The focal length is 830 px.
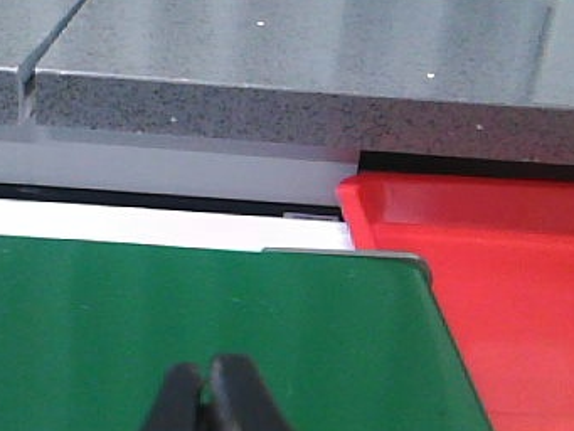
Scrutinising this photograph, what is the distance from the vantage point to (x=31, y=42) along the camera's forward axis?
558 millimetres

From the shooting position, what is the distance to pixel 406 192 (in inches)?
22.48

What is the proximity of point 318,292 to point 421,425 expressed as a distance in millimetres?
85

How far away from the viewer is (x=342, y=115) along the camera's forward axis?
1.751 ft

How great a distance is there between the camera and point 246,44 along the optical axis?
0.607m

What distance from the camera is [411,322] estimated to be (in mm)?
347

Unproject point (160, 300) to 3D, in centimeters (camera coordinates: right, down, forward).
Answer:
(-5.2, 3.5, 33.9)

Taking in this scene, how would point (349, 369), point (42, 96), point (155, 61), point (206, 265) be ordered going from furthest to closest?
1. point (155, 61)
2. point (42, 96)
3. point (206, 265)
4. point (349, 369)

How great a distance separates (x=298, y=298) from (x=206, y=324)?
1.76 inches

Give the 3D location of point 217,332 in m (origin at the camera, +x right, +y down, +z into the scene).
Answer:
(-0.027, 0.046, 0.325)

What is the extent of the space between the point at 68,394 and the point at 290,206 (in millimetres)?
317

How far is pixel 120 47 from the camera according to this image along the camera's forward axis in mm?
567

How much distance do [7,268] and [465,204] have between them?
333 mm

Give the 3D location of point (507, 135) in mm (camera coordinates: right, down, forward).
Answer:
(139, -51, 545)

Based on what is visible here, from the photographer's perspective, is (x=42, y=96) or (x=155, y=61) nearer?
(x=42, y=96)

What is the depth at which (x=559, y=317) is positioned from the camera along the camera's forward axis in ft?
1.650

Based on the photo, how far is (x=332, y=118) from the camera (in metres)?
0.534

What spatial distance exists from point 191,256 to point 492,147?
10.06 inches

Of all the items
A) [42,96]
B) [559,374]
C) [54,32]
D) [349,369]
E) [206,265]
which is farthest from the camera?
[54,32]

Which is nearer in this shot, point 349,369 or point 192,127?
point 349,369

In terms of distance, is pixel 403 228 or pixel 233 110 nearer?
pixel 233 110

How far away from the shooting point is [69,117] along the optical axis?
0.522 m

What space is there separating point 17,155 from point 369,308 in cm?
30.1
